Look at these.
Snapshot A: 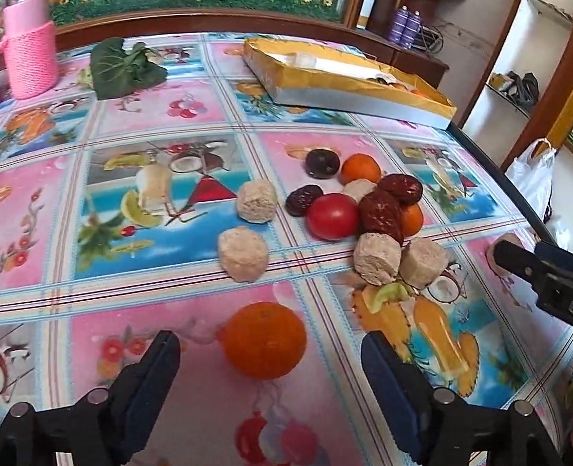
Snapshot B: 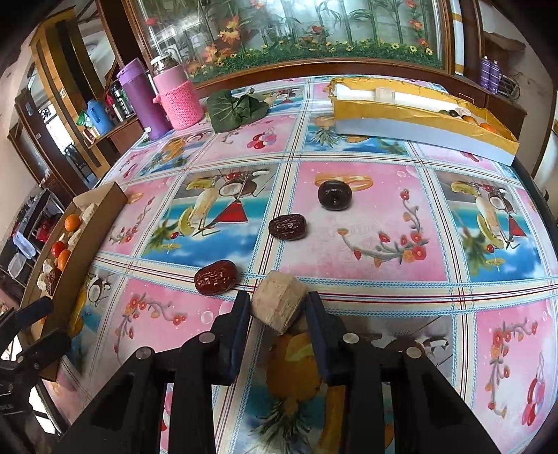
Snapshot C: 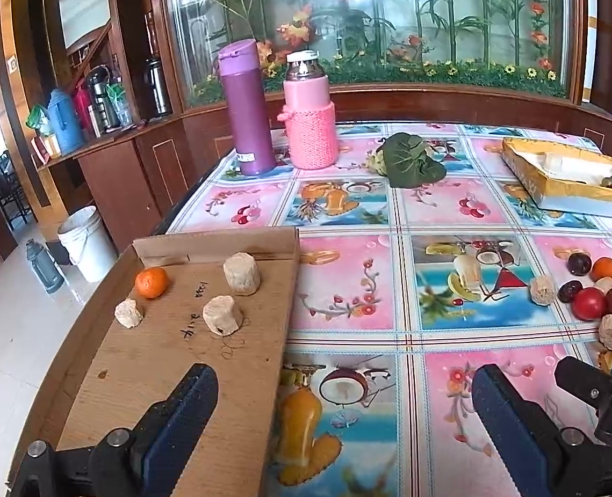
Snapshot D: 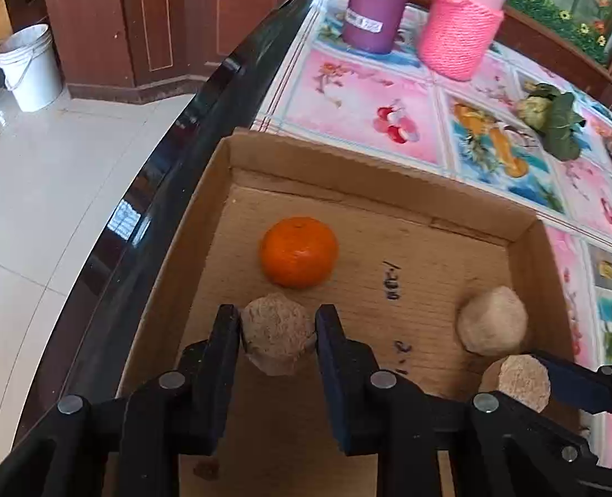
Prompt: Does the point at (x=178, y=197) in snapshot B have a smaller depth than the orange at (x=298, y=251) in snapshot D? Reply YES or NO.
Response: NO

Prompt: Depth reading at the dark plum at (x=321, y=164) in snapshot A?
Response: 0.226 metres

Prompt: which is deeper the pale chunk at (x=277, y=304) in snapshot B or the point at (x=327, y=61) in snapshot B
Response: the point at (x=327, y=61) in snapshot B

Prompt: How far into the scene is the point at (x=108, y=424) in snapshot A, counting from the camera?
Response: 0.056 metres

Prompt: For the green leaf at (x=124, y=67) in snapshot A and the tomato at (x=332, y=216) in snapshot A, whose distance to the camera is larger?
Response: the green leaf

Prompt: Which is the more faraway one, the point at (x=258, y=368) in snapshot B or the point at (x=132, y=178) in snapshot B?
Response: the point at (x=132, y=178) in snapshot B

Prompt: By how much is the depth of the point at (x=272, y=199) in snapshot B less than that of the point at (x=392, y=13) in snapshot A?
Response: 0.978 metres

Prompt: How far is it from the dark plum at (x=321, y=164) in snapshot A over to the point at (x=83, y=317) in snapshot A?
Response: 0.192 metres

